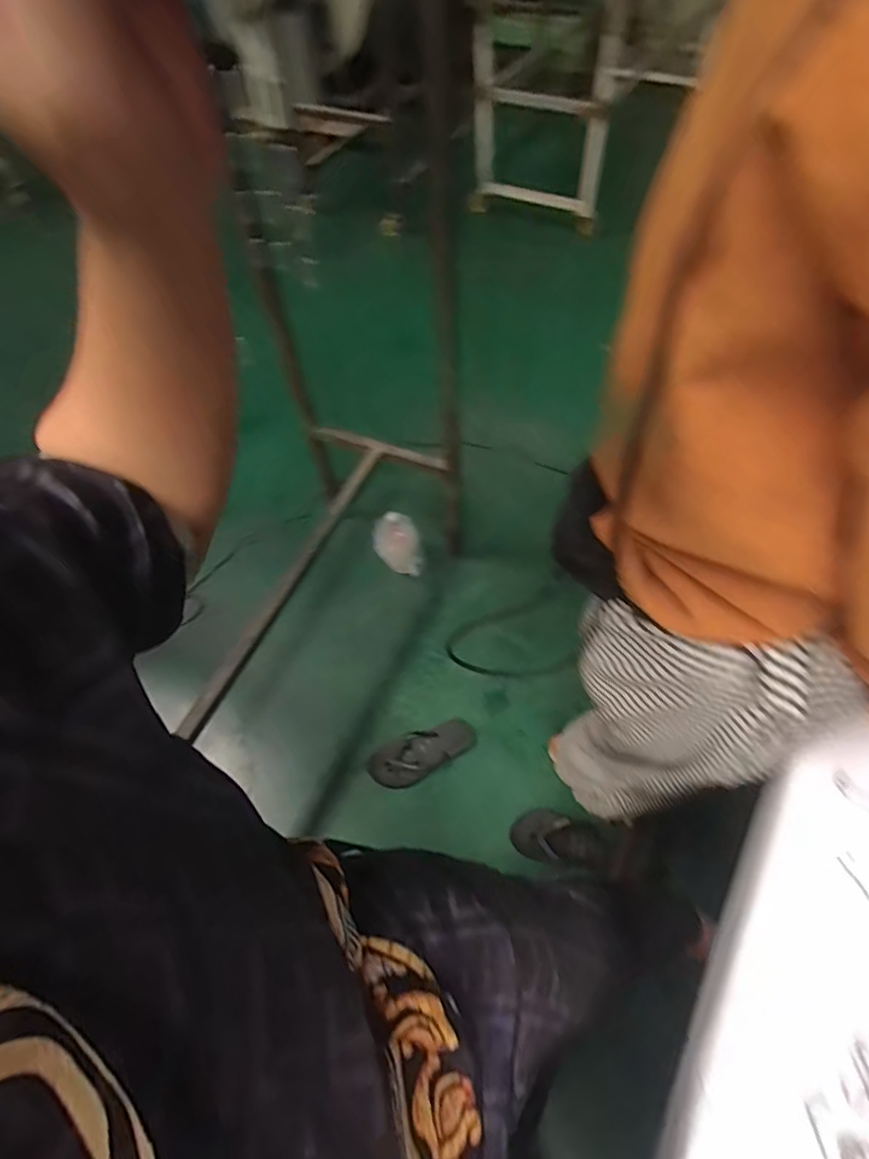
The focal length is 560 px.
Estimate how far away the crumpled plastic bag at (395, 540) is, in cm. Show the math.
Edges: (397, 512), (397, 574)
True size ≈ 15.9 cm
Size in pixels = 574 − 512 = 62 px
Depth = focal length × true size / size in pixels = 560 × 15.9 / 62 = 143.6 cm
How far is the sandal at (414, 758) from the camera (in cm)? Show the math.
Edges: (372, 779), (472, 727)
True size ≈ 25.1 cm
Size in pixels = √((472 − 372)² + (779 − 727)²) = 113 px
Depth = focal length × true size / size in pixels = 560 × 25.1 / 113 = 124.4 cm
